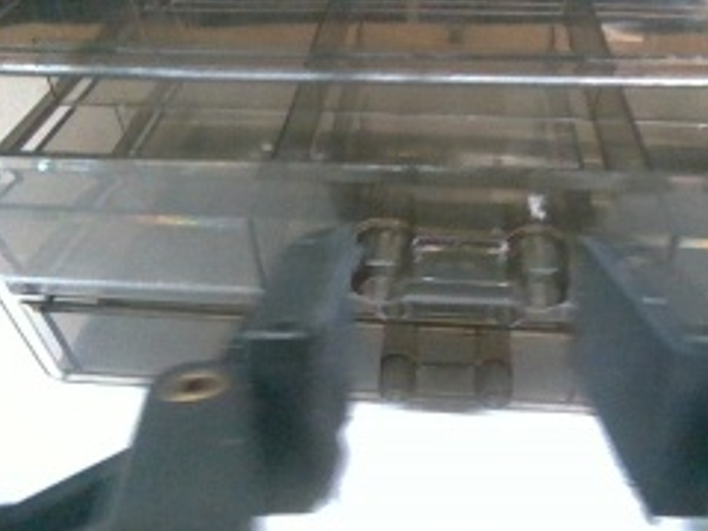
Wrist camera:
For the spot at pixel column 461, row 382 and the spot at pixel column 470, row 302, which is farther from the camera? spot at pixel column 461, row 382
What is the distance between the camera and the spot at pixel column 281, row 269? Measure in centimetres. 8.5
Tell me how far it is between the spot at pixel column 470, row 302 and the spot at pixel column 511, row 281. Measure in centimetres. 0.6
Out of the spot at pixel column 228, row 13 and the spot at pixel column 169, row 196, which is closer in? spot at pixel column 169, row 196
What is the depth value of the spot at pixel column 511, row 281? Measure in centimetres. 8.9
